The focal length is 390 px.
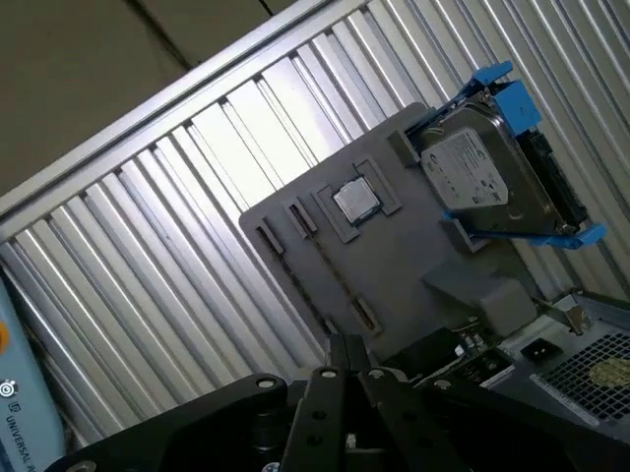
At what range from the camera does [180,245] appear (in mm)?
368

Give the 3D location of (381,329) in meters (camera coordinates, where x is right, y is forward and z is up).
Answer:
(0.063, 0.373, -0.086)

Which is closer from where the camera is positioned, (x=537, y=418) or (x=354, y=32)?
(x=537, y=418)

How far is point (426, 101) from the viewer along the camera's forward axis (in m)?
0.368

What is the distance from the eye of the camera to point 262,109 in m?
0.361

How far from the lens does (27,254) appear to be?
36.4cm

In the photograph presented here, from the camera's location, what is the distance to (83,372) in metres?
0.374

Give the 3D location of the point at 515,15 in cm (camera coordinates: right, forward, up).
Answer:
(18.9, 36.5, 21.4)

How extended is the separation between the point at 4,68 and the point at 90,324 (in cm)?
104.3

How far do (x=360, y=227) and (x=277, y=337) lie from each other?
0.134m

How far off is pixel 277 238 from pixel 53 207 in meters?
0.211

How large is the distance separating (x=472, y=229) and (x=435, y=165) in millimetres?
65

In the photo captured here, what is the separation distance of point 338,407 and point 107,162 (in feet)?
1.144

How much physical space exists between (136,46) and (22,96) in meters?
0.334

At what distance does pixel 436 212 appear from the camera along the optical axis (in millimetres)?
367

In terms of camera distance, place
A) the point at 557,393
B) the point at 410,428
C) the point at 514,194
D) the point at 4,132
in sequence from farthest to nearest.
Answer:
the point at 4,132 → the point at 557,393 → the point at 514,194 → the point at 410,428

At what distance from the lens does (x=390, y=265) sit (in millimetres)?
369

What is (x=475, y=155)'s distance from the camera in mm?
261

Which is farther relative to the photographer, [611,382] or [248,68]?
[248,68]

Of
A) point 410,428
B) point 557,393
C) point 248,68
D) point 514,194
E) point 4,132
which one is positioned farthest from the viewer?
point 4,132

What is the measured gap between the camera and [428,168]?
34.1cm

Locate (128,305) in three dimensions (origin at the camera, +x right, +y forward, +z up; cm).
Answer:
(-18.0, 37.0, -6.2)
